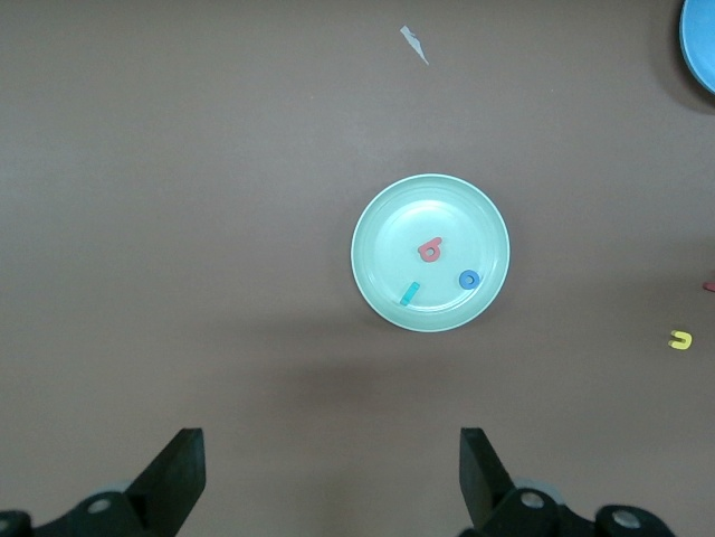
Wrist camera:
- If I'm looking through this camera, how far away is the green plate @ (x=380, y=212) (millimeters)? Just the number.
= 542
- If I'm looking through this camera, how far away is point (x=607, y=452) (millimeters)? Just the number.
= 598
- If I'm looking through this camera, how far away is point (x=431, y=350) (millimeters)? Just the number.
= 582
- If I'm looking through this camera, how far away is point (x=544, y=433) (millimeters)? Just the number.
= 595
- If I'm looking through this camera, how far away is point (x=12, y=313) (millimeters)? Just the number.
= 581
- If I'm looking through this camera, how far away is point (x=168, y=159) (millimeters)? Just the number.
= 552
